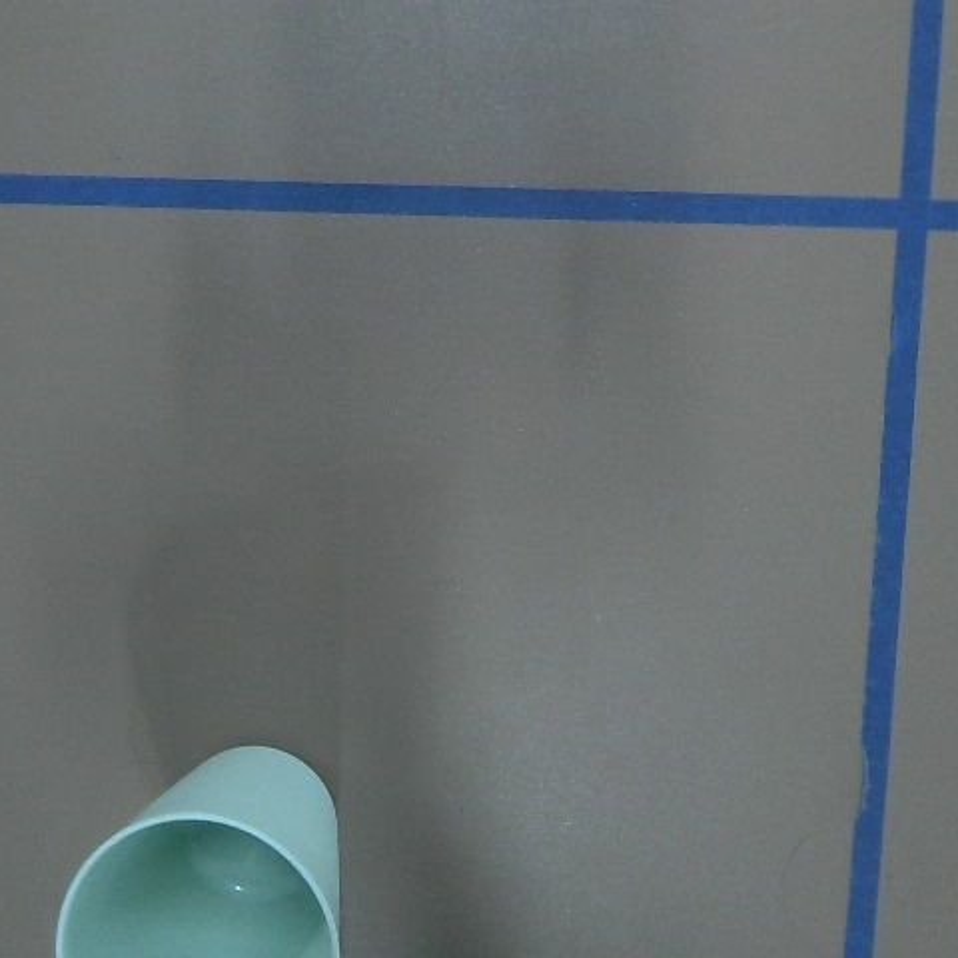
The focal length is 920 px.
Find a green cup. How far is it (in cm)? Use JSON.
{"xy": [224, 873], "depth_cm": 32.2}
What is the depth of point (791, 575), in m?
0.314
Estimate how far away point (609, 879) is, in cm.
32.2
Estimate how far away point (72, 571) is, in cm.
32.5
